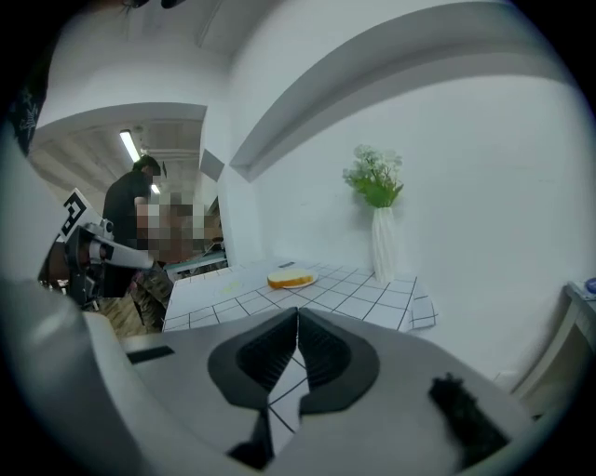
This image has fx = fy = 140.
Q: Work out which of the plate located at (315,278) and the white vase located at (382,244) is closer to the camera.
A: The white vase
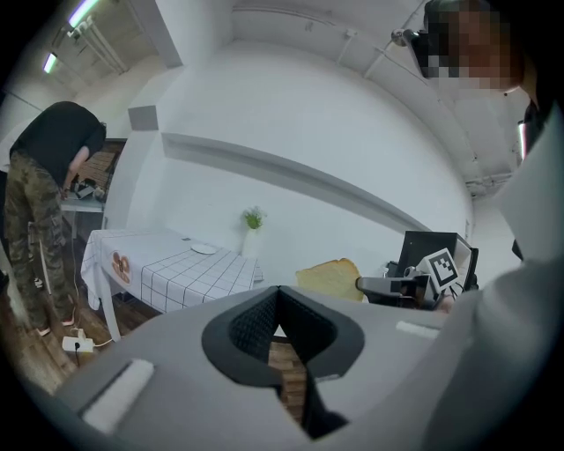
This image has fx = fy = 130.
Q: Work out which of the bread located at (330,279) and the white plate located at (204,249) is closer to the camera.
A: The bread
